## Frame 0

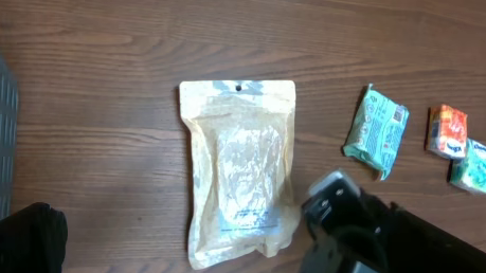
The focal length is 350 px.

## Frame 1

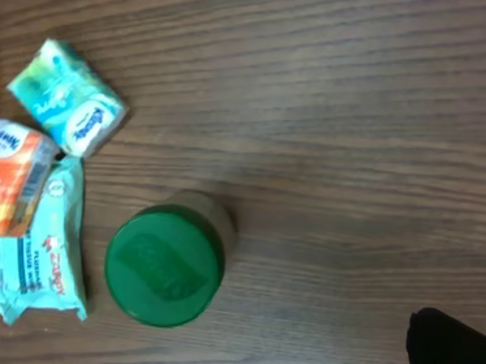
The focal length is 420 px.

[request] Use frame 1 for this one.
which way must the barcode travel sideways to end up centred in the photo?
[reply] right
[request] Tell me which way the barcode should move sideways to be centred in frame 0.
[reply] left
